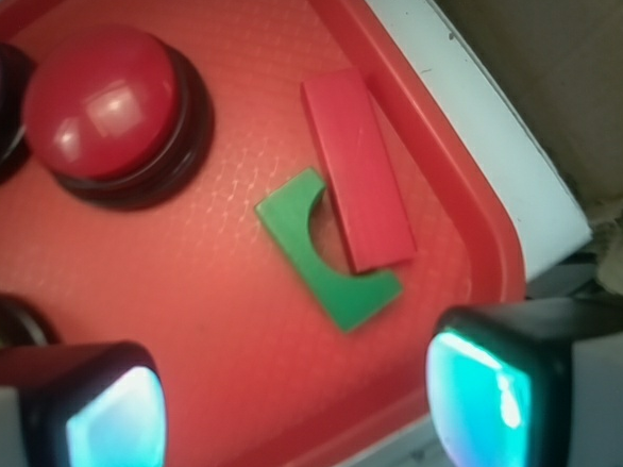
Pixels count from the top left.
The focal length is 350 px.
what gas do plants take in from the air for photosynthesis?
carbon dioxide
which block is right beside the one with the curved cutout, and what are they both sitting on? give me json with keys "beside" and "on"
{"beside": "red rectangular block", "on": "red tray"}
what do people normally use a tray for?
carrying or holding things
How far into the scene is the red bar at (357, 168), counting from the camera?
6.1 inches
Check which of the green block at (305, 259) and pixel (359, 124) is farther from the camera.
Pixel (359, 124)
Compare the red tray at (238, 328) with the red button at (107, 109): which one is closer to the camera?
The red button
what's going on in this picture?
a gripper's two glowing fingertips are over a red tray holding a couple of colored blocks and a domed push button.
